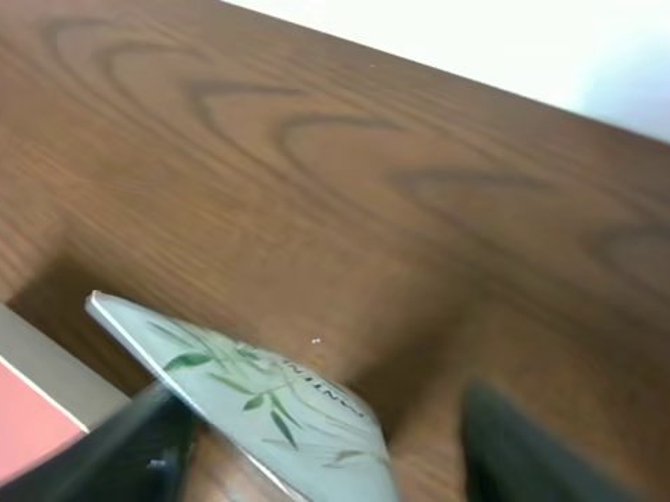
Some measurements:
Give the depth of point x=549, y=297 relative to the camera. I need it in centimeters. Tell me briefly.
About 28.5 centimetres.
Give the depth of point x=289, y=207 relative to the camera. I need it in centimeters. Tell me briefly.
About 33.1 centimetres.
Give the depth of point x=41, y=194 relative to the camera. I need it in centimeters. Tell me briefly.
About 36.3 centimetres.
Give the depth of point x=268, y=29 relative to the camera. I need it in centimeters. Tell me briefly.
About 40.3 centimetres.
